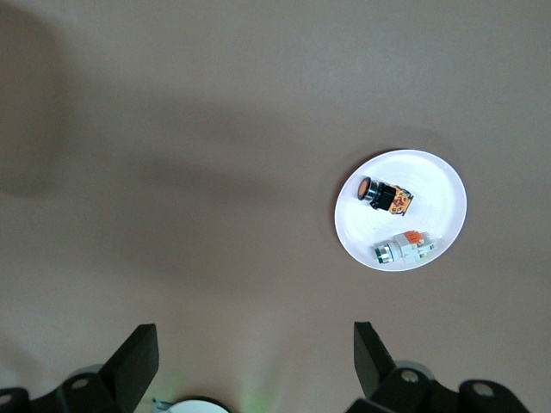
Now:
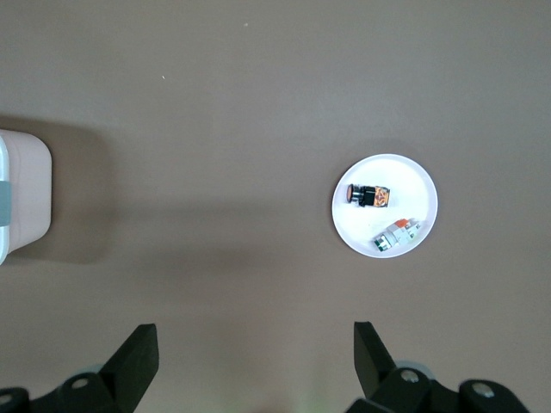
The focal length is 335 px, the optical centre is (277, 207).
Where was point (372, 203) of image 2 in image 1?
[387, 207]
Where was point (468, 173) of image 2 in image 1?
[510, 196]
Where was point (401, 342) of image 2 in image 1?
hidden
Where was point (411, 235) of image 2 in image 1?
[421, 255]
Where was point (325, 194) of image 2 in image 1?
[333, 180]
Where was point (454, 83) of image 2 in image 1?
[538, 79]
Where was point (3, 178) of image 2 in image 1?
out of view
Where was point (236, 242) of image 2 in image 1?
[211, 212]
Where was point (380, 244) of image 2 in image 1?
[381, 255]
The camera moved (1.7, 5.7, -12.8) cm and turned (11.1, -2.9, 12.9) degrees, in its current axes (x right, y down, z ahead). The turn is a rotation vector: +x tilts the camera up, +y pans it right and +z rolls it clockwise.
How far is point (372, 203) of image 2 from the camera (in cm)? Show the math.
Match in image 1: (387, 207)
Lens distortion: small
Corrected for the turn = (387, 207) rotated by (-11.1, 2.9, -12.9) degrees = (412, 245)
Disparity in y = 245 − 203 = 42 px
Pixels from centre = 245 − 207 = 38 px
Depth = (focal length × move down − pixels from centre × move ahead) / disparity = (335 × 5.7 − 38 × (-12.8)) / 42 = (1909.5 − (-486.4)) / 42 = 2395.9 / 42 = 57.0 cm
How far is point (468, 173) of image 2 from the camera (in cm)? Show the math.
Match in image 1: (510, 196)
Lens distortion: small
Corrected for the turn = (510, 196) rotated by (-11.1, 2.9, -12.9) degrees = (534, 206)
Disparity in x = 534 − 468 = 66 px
Pixels from centre = 534 − 277 = 257 px
Depth = (focal length × move right − pixels from centre × move ahead) / disparity = (335 × 1.7 − 257 × (-12.8)) / 66 = (569.5 − (-3289.6)) / 66 = 3859.1 / 66 = 58.5 cm
